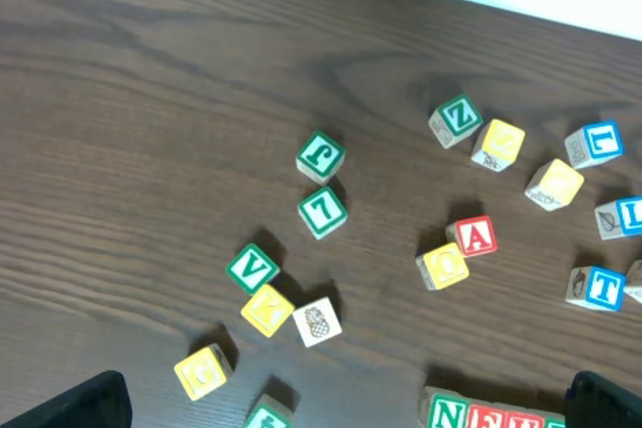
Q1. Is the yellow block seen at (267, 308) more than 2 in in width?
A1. no

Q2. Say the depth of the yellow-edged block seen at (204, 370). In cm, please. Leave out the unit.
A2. 33.5

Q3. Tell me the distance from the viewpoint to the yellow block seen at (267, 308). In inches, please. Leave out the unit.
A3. 13.5

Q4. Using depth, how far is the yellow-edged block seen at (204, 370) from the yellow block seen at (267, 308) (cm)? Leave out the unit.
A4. 6.5

